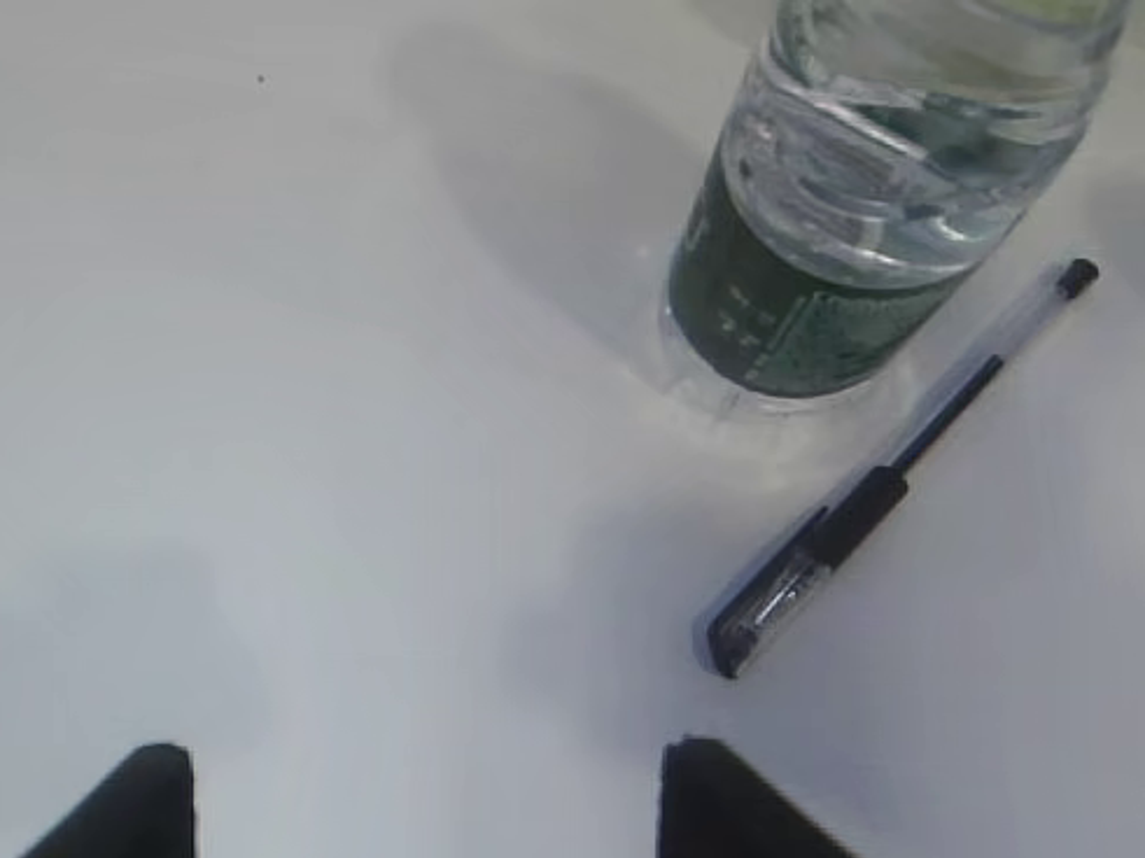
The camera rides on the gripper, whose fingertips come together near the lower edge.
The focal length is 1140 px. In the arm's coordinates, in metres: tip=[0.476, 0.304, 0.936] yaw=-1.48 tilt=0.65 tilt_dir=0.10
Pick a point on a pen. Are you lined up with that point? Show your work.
Pen: at (831, 535)
Spot straight below the gripper: (424, 838)
Offset right in the image ≈ 0.102 m
Offset up in the image ≈ 0.075 m
Image right, in the arm's axes = (cos(yaw), sin(yaw)) = (cos(-1.48), sin(-1.48)) = (0.091, -0.996)
Image up, in the arm's axes = (-sin(yaw), cos(yaw)) = (0.996, 0.091)
Move = offset right × image right + offset up × image up = 0.102 × (0.091, -0.996) + 0.075 × (0.996, 0.091) = (0.084, -0.095) m
New position = tip + move = (0.476, 0.304) + (0.084, -0.095) = (0.560, 0.209) m
Distance to move = √(0.084² + (-0.095)²) = 0.127 m
Lined up (within 0.02 m)? 0.127 ≥ 0.02, so no
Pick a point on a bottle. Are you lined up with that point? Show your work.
Bottle: at (898, 129)
Spot straight below the gripper: (424, 838)
Offset right in the image ≈ 0.078 m
Offset up in the image ≈ 0.113 m
Image right, in the arm's axes = (cos(yaw), sin(yaw)) = (cos(-1.48), sin(-1.48)) = (0.091, -0.996)
Image up, in the arm's axes = (-sin(yaw), cos(yaw)) = (0.996, 0.091)
Move = offset right × image right + offset up × image up = 0.078 × (0.091, -0.996) + 0.113 × (0.996, 0.091) = (0.120, -0.067) m
New position = tip + move = (0.476, 0.304) + (0.120, -0.067) = (0.596, 0.237) m
Distance to move = √(0.120² + (-0.067)²) = 0.137 m
Lined up (within 0.02 m)? 0.137 ≥ 0.02, so no
